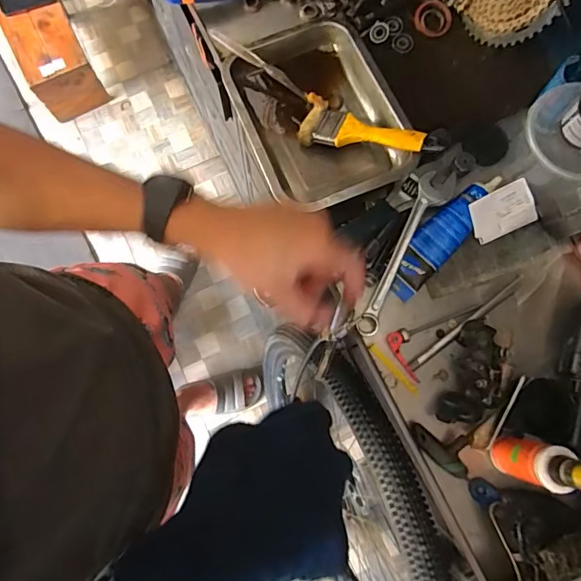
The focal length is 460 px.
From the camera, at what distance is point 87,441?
362mm

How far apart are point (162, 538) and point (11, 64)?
1.796 m

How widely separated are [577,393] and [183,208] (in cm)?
48.4

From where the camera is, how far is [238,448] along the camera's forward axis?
491 millimetres

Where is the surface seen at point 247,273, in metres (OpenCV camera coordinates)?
(-0.036, -0.015, 0.385)

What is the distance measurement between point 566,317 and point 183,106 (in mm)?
1442

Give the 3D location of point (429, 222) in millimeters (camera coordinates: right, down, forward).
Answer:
(177, -87, 591)

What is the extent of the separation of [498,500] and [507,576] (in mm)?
90

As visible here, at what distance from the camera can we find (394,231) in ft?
1.937

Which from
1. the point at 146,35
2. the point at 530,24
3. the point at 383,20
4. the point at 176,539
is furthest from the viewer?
the point at 146,35

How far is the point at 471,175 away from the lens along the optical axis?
621mm

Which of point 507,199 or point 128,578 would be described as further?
point 507,199

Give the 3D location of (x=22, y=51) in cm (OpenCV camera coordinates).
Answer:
(-83.5, -74.5, 139.7)

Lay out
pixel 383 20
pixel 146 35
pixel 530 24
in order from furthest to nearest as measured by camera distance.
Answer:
pixel 146 35
pixel 383 20
pixel 530 24

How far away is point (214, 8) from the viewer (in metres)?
0.663

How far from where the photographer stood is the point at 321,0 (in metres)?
0.652

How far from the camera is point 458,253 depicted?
0.596m

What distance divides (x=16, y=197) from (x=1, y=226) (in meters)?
0.037

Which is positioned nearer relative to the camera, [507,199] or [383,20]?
[507,199]

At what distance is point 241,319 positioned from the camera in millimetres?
1478

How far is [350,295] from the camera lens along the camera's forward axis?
0.409 meters

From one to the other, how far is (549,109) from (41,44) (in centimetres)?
148.8

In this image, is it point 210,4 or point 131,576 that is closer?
point 131,576
